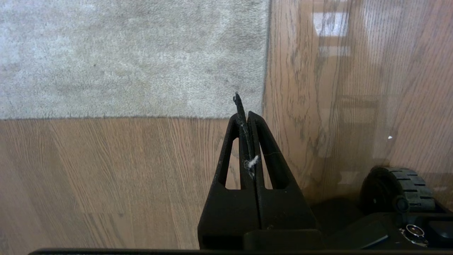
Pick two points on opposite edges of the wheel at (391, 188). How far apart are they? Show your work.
True size ≈ 13.6 cm
Opposite edges: (360, 190), (427, 187)
Apparent size = √((427 − 360)² + (190 − 187)²) = 67 px
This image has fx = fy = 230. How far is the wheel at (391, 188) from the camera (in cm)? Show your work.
Distance from the camera = focal length × true size ÷ apparent size = 230 × 13.6 ÷ 67 = 46.7 cm
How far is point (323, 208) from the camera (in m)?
0.547
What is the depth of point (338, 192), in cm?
56.8
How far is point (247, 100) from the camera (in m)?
0.459
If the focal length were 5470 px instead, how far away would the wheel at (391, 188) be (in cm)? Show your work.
Distance from the camera = focal length × true size ÷ apparent size = 5470 × 13.6 ÷ 67 = 1110.3 cm
